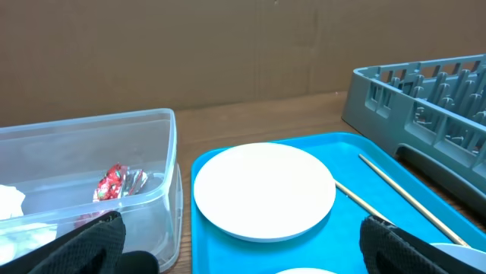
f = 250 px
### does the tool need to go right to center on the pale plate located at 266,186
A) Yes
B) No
A

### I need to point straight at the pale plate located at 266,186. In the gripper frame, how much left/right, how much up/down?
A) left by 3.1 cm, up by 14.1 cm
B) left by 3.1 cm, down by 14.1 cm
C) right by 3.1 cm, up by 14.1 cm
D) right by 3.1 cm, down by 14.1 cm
D

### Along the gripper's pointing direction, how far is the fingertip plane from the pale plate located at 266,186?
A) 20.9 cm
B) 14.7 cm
A

